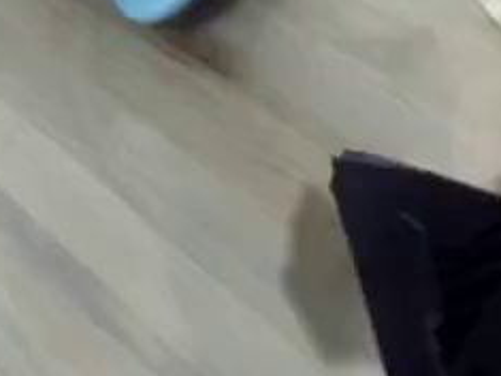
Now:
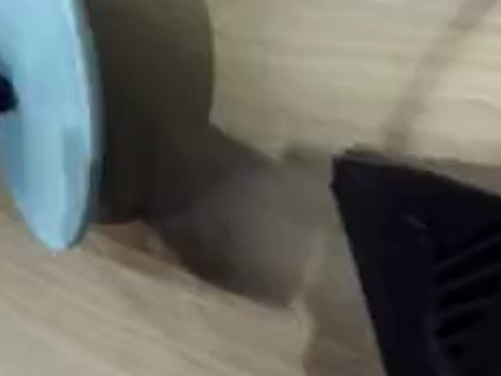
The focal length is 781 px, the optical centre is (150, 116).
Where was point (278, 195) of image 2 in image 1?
[274, 33]
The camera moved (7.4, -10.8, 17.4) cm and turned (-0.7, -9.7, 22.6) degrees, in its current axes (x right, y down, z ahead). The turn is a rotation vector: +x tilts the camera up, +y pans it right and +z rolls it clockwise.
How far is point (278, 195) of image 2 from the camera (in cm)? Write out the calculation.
Match in image 1: (274, 33)
Lens distortion: small
Corrected for the turn = (274, 33) rotated by (0.7, 9.7, -22.6) degrees = (366, -49)
Shift in y = -49 − 195 = -244 px
Pixels from centre = -49 − 116 = -165 px
Depth = (focal length × move down − pixels from centre × move ahead) ÷ shift = (781 × (-10.8) − (-165) × 17.4) ÷ (-244) = (-8434.8 − (-2871)) ÷ (-244) = -5563.8 ÷ (-244) = 22.8 cm
